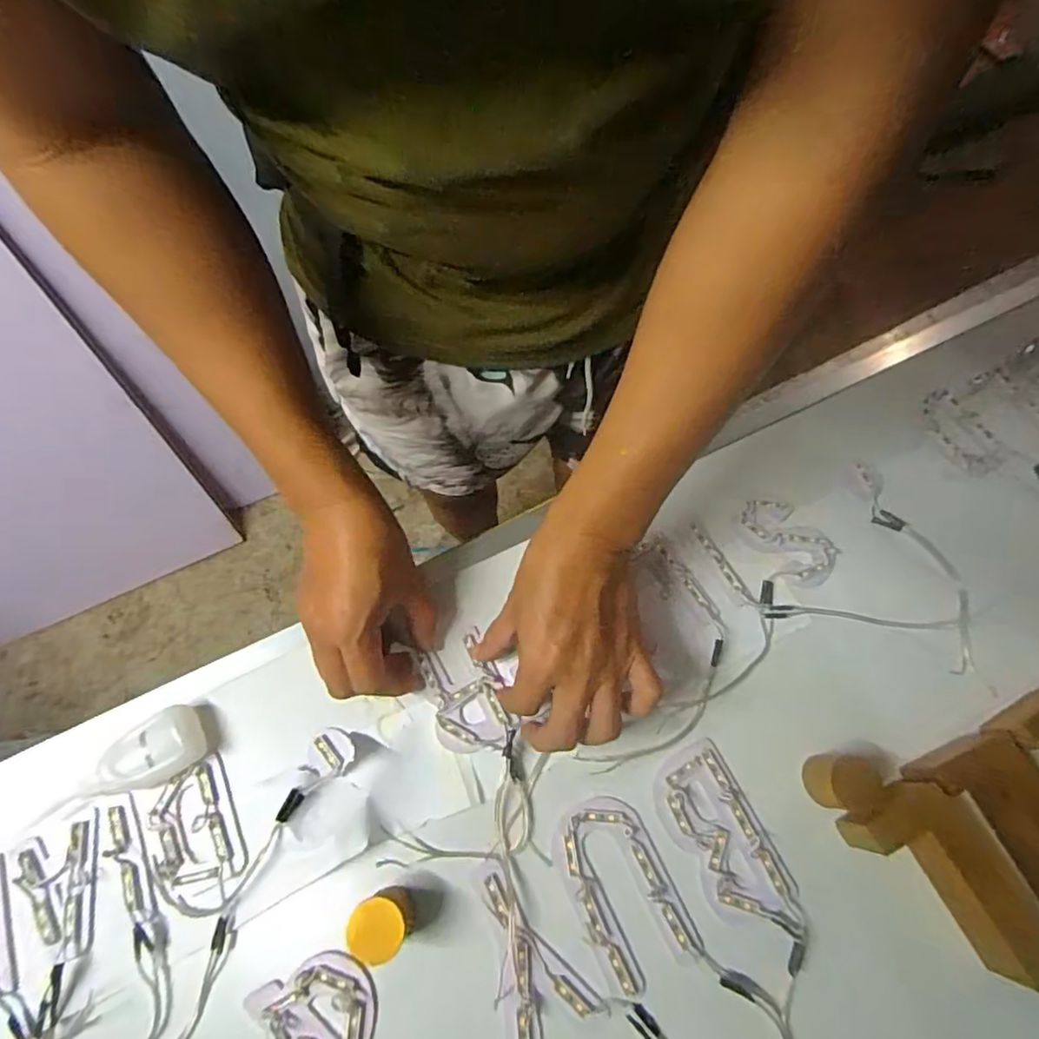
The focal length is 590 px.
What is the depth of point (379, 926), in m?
0.344
